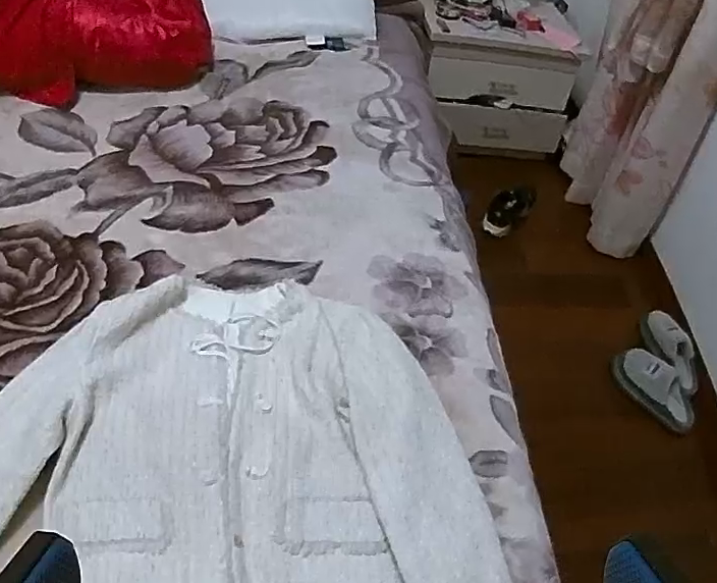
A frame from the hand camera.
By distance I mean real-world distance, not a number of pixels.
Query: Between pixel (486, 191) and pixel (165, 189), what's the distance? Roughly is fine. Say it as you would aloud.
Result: One hundred eighteen centimetres
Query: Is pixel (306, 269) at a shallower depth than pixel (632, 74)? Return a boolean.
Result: True
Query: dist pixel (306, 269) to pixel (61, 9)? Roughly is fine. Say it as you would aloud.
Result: Eighty-eight centimetres
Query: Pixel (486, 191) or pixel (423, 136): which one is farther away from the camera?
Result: Pixel (486, 191)
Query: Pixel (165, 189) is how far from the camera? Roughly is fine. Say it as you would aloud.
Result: One hundred fourteen centimetres
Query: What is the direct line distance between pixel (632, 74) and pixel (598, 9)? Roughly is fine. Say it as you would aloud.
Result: Sixty-nine centimetres
